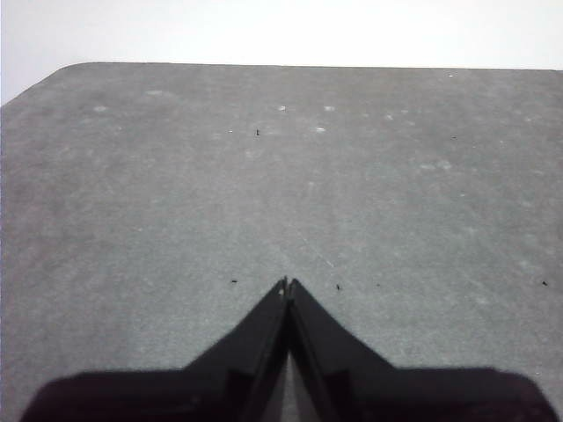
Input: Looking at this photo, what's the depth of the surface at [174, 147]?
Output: 0.441 m
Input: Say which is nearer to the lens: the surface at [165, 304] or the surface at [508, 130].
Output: the surface at [165, 304]
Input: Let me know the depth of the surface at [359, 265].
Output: 0.294 m
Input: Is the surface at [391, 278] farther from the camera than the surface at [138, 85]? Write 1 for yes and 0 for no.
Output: 0
